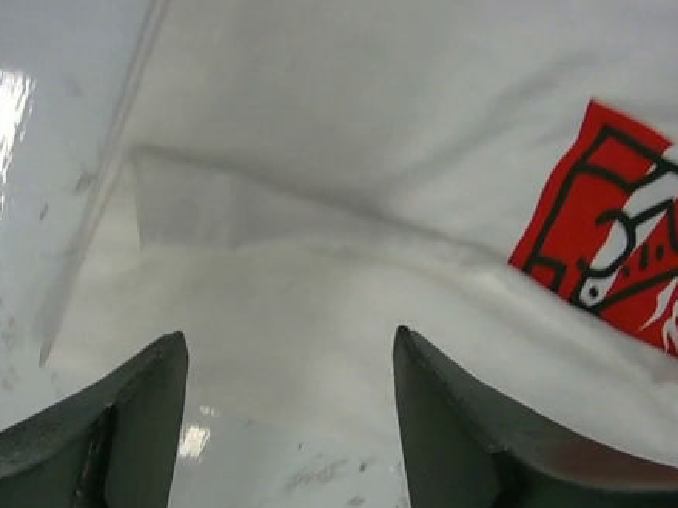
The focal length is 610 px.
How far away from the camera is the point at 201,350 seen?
0.976 ft

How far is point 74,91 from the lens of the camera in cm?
24.5

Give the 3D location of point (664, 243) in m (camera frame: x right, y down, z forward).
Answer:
(0.201, -0.006, 0.387)

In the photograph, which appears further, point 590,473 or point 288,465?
point 288,465

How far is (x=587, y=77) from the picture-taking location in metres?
0.333

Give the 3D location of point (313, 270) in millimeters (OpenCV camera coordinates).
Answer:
(-13, 8, 307)

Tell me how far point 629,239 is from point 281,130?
22.8cm

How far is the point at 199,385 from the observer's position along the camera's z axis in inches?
11.93

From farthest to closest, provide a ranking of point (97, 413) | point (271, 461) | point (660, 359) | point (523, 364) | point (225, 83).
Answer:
point (660, 359), point (523, 364), point (271, 461), point (225, 83), point (97, 413)

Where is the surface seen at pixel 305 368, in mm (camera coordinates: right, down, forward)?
(-18, 62, 322)

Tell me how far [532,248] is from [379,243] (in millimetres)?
96

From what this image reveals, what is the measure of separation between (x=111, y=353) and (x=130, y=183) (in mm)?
83

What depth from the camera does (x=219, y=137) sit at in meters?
0.272

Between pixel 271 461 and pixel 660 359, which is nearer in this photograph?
pixel 271 461

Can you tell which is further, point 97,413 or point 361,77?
point 361,77

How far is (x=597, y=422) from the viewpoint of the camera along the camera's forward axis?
413mm

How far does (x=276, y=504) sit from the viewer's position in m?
0.342

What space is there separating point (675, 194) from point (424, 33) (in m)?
0.197

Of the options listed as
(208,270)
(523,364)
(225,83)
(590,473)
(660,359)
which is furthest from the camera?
(660,359)

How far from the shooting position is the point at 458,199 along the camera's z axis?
326mm

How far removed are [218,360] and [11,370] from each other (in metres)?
0.097

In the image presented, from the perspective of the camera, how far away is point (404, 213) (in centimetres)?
31.6

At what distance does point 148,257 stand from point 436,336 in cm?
16.7
